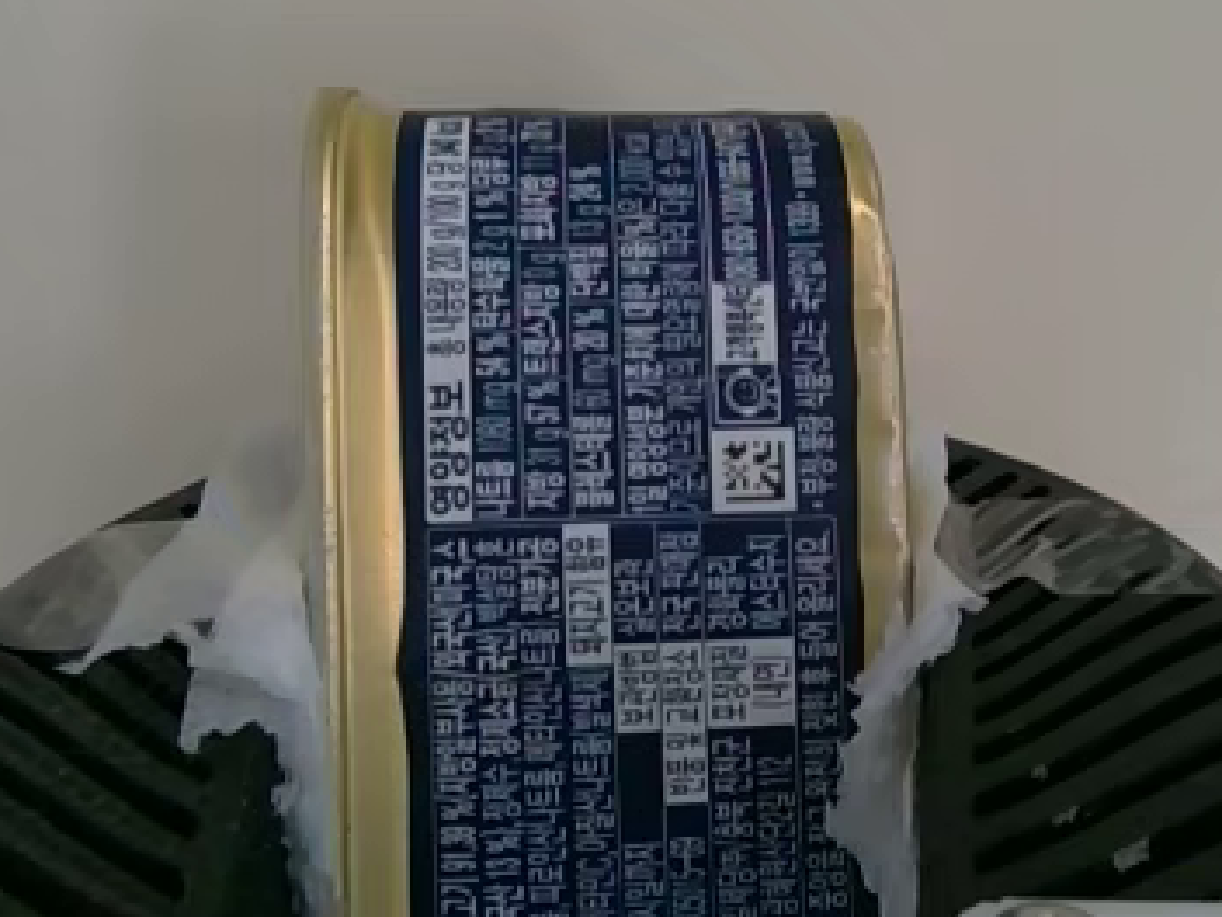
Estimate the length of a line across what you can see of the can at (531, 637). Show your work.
Physical span: about 4.2 cm
Edge pixels: (321, 641), (883, 632)
Span in pixels = sqrt((883 - 321)^2 + (641 - 632)^2) = 562 px
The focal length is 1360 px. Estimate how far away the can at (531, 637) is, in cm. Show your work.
Depth = focal length * physical span / span in pixels = 1360 * 4.2 / 562 = 10.2 cm
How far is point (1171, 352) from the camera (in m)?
0.213
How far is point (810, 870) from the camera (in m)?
0.103
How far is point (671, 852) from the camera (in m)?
0.102
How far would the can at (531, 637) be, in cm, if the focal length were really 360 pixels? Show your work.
Depth = focal length * physical span / span in pixels = 360 * 4.2 / 562 = 2.7 cm
